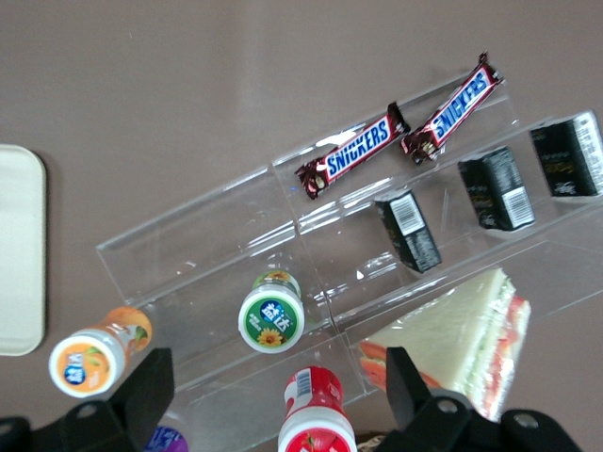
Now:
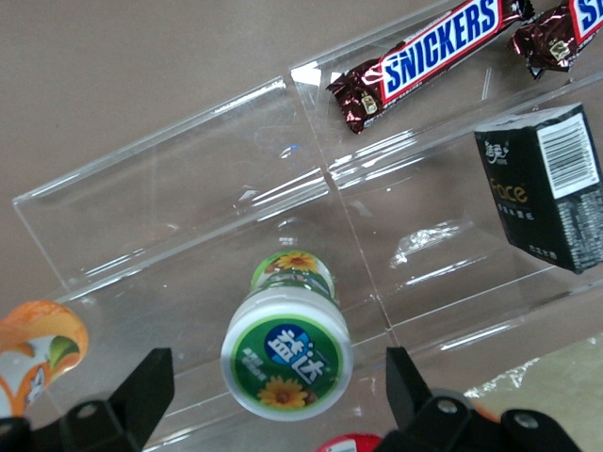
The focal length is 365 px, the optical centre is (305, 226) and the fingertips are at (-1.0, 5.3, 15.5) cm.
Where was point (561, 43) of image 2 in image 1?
[429, 144]
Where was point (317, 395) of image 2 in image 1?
[286, 338]
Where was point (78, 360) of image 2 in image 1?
[147, 342]
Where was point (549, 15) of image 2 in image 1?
[419, 130]
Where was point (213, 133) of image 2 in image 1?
[224, 200]
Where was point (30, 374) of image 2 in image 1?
[130, 343]
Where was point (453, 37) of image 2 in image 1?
[365, 144]
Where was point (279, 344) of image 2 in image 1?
[267, 311]
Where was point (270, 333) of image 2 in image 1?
[262, 305]
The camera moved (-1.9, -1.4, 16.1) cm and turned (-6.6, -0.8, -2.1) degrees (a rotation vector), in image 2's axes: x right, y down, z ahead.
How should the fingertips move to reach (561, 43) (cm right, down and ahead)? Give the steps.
In image 1: (429, 144)
Lens distortion: small
Without the rotation = (429, 144) rotated by (6.6, 0.8, 2.1) degrees = (443, 103)
Disparity in x = 443 - 561 = -118 px
Pixels from centre = 443 - 305 = 138 px
Depth = (focal length * move right - pixels from centre * move ahead) / disparity = (365 * (-1.9) - 138 * 16.1) / (-118) = (-693.5 - 2221.8) / (-118) = -2915.3 / (-118) = 24.7 cm
Right of the camera ≈ 17.5 cm
Down from the camera ≈ -12.6 cm
From the fingertips = (right, down, depth) - fingertips = (17.5, -12.6, 24.7) - (-1.0, 5.3, 15.5) = (18.5, -17.9, 9.2) cm
Would the fingertips close on that exact spot? no
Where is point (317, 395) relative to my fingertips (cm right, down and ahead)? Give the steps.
In image 1: (286, 338)
Lens distortion: small
Without the rotation = (286, 338) rotated by (6.6, 0.8, 2.1) degrees = (288, 293)
Disparity in y = 293 - 395 = -102 px
Pixels from centre = 293 - 226 = 67 px
Depth = (focal length * move down - pixels from centre * move ahead) / disparity = (365 * (-1.4) - 67 * 16.1) / (-102) = (-511 - 1078.7) / (-102) = -1589.7 / (-102) = 15.6 cm
Right of the camera = (x - centre x) * depth / focal length = (317 - 305) * 15.6 / 365 = 0.5 cm
Down from the camera = (y - centre y) * depth / focal length = (395 - 226) * 15.6 / 365 = 7.2 cm
From the fingertips = (right, down, depth) - fingertips = (0.5, 7.2, 15.6) - (-1.0, 5.3, 15.5) = (1.5, 1.9, 0.1) cm
Would the fingertips close on that exact spot? no
